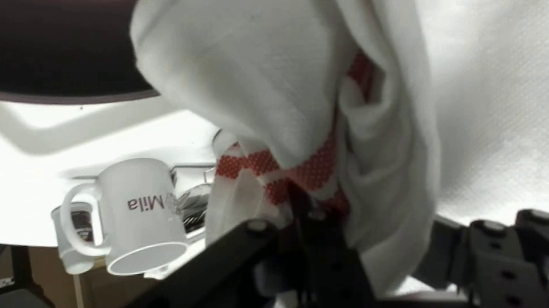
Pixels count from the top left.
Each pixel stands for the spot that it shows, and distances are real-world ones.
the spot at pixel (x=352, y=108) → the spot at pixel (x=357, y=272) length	5.3 centimetres
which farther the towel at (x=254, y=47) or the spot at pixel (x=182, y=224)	the spot at pixel (x=182, y=224)
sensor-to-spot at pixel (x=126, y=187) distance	41.2 centimetres
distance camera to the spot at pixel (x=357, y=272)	9.2 centimetres
